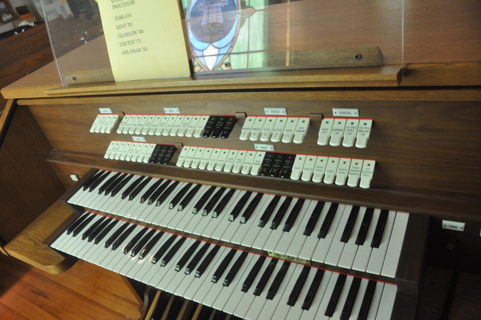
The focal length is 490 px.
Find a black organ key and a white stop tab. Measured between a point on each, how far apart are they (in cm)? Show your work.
Black organ key: pixel (313, 289), depth ≈ 76.8 cm
White stop tab: pixel (367, 173), depth ≈ 75.6 cm
Difference in the image plane ≈ 19.8 cm
Depth difference = 76.8 - 75.6 = 1.2 cm
Total distance = √(difference in the image plane² + depth difference²) = √(19.8² + 1.2²) = 19.8 cm
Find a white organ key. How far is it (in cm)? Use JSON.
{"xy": [395, 245], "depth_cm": 73.0}
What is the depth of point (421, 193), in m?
0.759
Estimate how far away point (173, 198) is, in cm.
96.0
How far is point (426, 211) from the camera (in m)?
0.740
